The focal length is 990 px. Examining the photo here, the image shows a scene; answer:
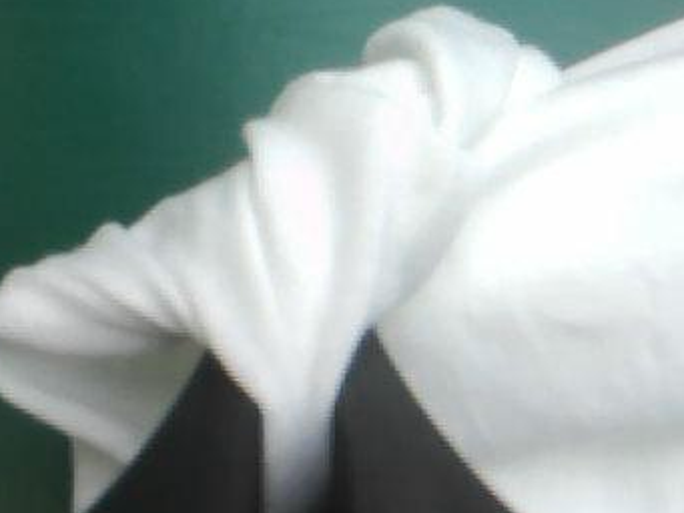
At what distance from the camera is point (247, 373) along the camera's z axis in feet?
0.331

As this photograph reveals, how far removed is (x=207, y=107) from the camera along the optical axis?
18.5cm

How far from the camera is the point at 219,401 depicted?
0.316 ft

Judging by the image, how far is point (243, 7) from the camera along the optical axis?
0.188 metres

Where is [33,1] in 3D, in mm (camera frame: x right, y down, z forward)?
(-61, -50, 190)

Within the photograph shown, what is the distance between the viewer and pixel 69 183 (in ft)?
0.607

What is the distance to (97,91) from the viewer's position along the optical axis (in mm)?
187

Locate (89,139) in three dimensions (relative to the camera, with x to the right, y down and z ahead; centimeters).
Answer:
(-4.8, -2.2, 18.6)

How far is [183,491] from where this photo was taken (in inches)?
3.22

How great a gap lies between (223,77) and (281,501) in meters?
0.104

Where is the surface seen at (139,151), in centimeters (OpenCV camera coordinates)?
(-3.8, -2.0, 18.5)

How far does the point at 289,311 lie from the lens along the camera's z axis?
10.9 centimetres

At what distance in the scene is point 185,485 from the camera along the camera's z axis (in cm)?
8.3
